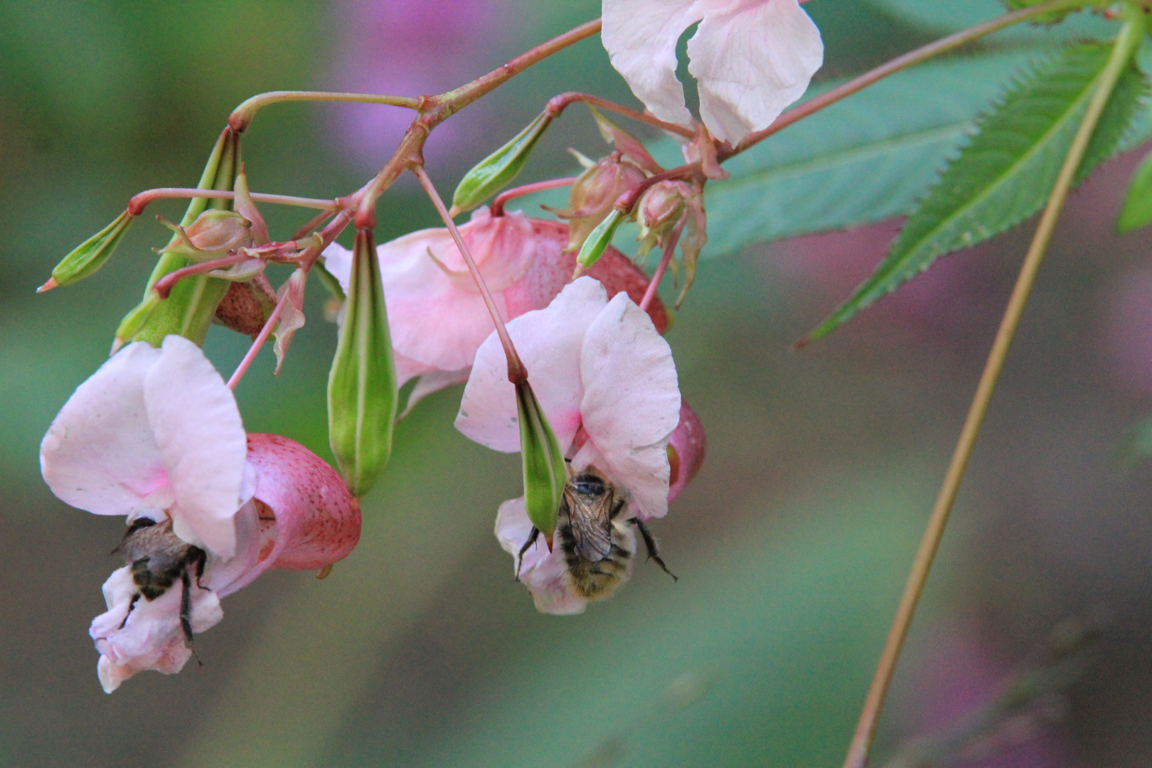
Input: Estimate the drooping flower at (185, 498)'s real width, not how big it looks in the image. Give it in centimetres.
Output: 2.6 cm
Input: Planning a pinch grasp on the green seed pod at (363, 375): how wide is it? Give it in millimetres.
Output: 6 mm
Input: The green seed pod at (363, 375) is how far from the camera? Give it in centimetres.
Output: 14.0 cm
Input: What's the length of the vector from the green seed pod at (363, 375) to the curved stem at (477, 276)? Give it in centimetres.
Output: 1.4 cm
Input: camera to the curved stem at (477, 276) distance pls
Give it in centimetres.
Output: 14.5 cm
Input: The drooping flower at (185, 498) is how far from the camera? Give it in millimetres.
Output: 139 mm
